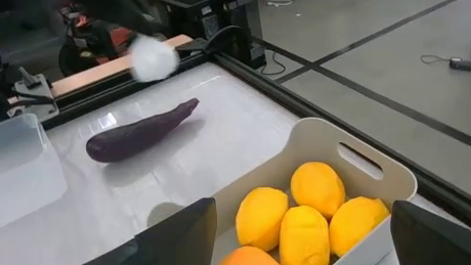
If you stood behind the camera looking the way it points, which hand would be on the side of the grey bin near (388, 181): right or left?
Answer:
Right.
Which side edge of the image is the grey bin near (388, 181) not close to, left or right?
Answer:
Left.
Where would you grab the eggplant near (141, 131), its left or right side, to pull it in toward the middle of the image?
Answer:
Right.
